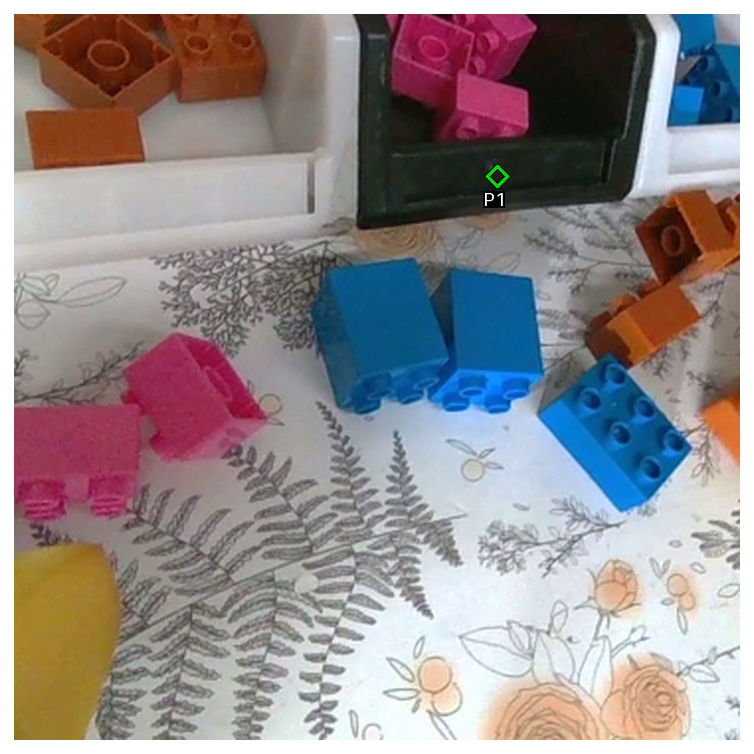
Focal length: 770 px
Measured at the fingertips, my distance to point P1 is twenty-one centimetres.
